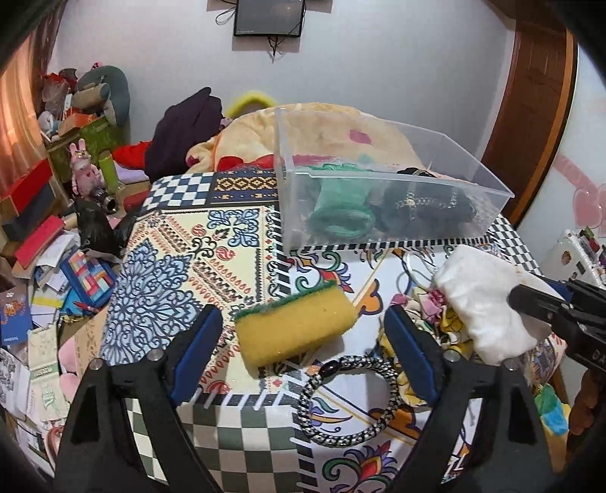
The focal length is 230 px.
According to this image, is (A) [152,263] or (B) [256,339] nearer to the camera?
(B) [256,339]

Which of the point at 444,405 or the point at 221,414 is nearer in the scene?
the point at 444,405

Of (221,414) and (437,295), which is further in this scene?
(437,295)

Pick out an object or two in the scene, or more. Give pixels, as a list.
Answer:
- black-and-white braided band [348, 402]
- clear plastic bin [488, 212]

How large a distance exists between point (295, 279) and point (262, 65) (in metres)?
1.501

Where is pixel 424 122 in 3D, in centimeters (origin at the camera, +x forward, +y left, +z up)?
(152.1, -98.1, 99.6)

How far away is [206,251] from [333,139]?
0.673 ft

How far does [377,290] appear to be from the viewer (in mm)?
174

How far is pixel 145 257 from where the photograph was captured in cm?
17.4

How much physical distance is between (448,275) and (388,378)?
0.286 feet

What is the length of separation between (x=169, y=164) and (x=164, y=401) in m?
0.760

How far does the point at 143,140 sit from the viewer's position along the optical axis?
1261 millimetres

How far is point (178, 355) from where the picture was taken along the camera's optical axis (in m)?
0.068

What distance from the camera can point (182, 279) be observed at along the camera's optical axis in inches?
6.48

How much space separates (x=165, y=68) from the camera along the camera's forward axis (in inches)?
37.81

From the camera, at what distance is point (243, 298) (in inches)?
6.29

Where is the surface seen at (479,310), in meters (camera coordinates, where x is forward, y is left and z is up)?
(0.116, -0.114, -0.043)

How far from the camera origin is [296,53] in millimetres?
1090
